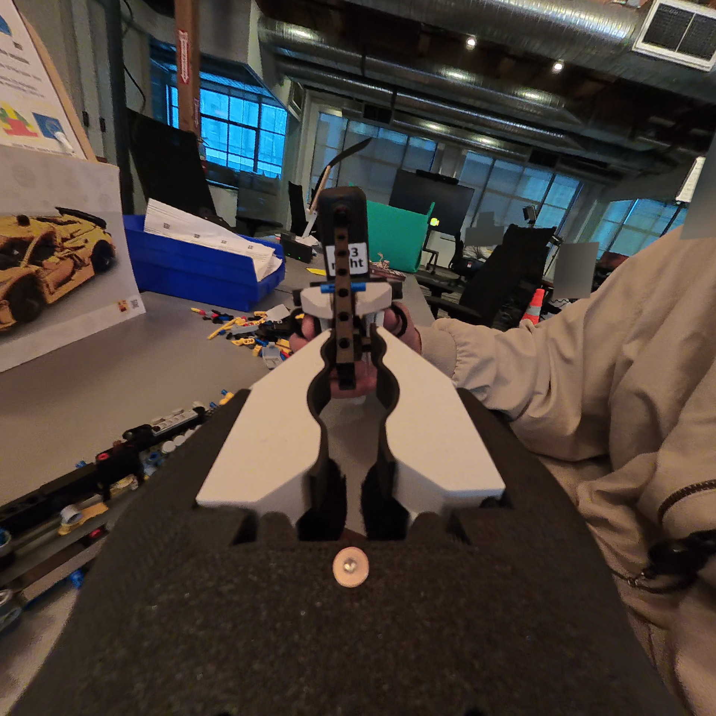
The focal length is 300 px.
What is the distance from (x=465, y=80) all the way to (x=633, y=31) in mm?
2015

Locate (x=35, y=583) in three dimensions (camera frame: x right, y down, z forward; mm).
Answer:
(-162, 114, 151)

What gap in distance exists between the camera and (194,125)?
357.3 centimetres

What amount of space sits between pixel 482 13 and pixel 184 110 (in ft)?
10.564

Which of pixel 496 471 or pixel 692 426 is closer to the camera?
pixel 496 471

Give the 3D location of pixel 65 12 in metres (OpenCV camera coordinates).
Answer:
(-3.111, -3.673, 3.190)

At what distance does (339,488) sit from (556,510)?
214 mm

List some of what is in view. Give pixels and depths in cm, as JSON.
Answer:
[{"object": "round silver screw", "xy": [350, 566], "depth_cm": 5.2}]

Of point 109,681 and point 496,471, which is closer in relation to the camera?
point 109,681

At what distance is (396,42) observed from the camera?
4.101 metres

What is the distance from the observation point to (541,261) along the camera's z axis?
8.562ft

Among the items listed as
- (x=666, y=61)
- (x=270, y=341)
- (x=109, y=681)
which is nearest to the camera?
(x=109, y=681)

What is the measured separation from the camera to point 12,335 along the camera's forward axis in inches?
11.37

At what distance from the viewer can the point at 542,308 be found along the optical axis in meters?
3.339

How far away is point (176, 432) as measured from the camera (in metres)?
0.222

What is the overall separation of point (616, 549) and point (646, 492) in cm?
6.8

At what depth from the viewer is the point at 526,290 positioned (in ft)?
9.775

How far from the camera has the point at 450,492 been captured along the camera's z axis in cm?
6.5
